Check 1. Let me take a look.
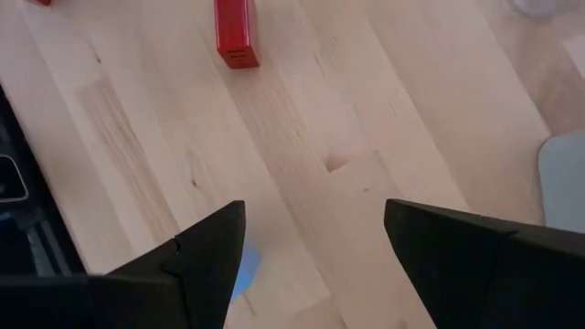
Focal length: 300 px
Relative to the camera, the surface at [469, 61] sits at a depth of 26.2 cm.
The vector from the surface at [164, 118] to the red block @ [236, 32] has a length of 10.4 cm.
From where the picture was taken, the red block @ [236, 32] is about 22.6 cm away.
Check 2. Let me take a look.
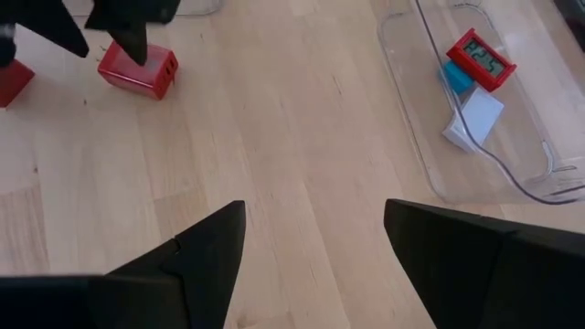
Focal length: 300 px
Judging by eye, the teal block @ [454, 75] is 32.0 cm from the camera.
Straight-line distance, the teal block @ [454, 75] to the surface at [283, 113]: 19.1 cm.
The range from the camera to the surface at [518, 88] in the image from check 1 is 26.0 cm.
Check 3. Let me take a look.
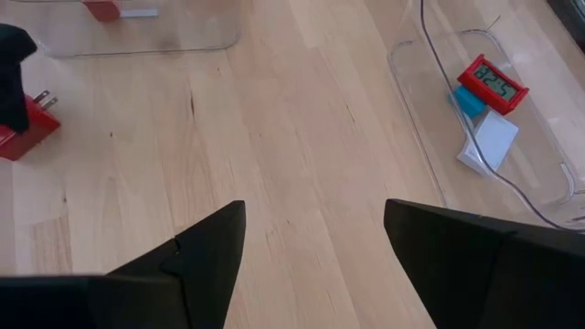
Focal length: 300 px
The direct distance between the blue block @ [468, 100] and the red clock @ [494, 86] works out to 2.8 cm.
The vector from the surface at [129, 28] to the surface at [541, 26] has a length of 52.0 cm.
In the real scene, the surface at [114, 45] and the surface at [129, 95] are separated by 7.1 cm, point to point.
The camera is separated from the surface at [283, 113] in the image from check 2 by 30.9 cm.
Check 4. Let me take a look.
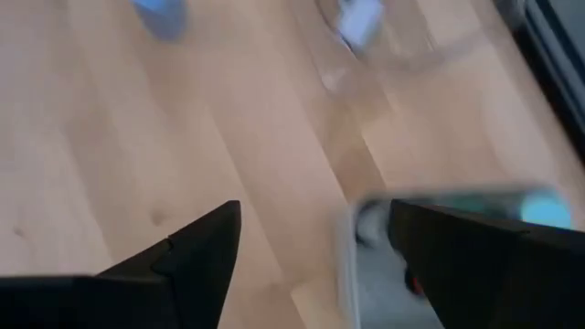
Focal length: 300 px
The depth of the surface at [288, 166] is 31.9 cm.
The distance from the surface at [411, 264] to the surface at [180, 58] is 31.3 cm.
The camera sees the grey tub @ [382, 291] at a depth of 30.9 cm.
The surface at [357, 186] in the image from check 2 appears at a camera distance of 29.7 cm.
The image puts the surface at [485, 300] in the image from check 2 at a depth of 6.1 cm.
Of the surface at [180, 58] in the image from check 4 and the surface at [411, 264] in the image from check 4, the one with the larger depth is the surface at [180, 58] in the image from check 4.
